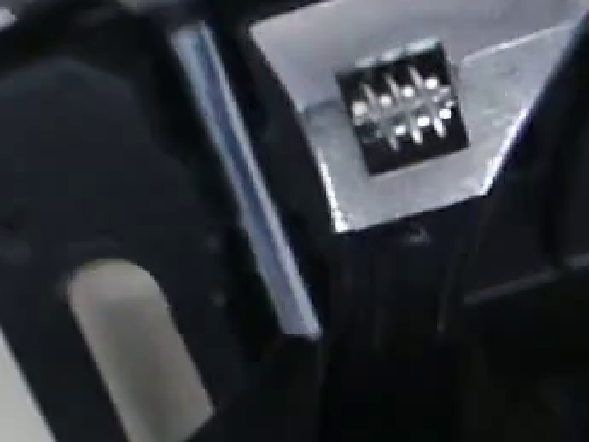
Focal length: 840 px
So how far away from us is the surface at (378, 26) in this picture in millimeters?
Approx. 107 mm.
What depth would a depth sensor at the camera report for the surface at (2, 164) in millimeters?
Approx. 188 mm.
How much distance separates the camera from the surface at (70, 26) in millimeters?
Approx. 183 mm.
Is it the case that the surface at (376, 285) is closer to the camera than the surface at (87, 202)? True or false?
True.
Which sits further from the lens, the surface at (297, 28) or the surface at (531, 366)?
The surface at (531, 366).
